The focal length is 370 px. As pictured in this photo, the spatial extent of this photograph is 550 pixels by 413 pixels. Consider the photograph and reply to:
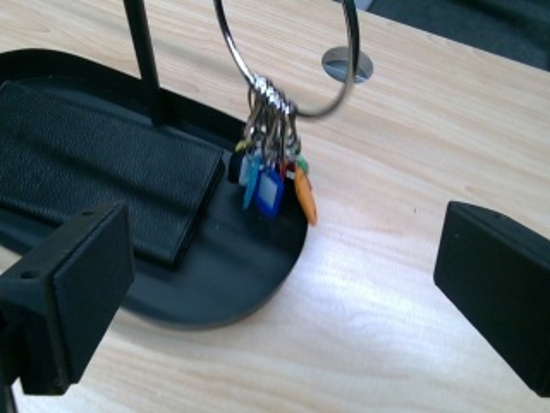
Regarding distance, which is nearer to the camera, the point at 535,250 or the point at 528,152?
the point at 535,250

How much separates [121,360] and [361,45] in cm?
35.1

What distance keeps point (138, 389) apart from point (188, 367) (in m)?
0.031

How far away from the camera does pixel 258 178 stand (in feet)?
0.808

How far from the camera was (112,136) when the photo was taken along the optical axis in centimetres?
27.8

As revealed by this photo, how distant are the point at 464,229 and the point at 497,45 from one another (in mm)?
1627

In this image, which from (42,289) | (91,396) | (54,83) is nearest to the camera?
(42,289)

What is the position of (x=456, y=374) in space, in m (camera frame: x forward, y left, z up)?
(0.246, -0.116, -0.108)

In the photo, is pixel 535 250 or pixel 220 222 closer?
pixel 535 250

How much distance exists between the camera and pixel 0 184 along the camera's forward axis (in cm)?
25.1

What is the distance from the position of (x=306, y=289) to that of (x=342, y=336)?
38 mm

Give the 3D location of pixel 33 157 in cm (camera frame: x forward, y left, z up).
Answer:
(26.3, 17.8, 3.6)

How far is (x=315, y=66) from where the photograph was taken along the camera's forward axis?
1.181ft

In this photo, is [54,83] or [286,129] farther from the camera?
[54,83]

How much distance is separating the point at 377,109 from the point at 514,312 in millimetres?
291

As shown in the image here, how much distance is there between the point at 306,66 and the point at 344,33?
6.5 cm

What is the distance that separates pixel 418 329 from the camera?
10.07 inches

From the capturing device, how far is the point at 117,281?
87 mm

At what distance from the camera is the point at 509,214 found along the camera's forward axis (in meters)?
0.306

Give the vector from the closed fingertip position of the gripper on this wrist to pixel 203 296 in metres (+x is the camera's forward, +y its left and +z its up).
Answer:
(0.134, 0.050, -0.054)

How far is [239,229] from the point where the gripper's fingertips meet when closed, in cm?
16.2

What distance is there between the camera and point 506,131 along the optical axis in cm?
34.7

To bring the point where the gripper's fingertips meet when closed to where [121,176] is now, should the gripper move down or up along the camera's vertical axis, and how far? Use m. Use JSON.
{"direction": "up", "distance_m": 0.028}

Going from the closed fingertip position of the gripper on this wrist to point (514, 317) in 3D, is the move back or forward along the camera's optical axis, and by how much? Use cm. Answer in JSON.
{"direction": "back", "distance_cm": 3.6}

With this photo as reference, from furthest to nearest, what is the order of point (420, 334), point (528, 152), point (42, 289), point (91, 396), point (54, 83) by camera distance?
point (528, 152) → point (54, 83) → point (420, 334) → point (91, 396) → point (42, 289)

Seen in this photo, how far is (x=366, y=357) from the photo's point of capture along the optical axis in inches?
9.60

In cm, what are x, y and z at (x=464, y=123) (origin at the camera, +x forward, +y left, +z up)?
(34.6, -17.1, 7.5)
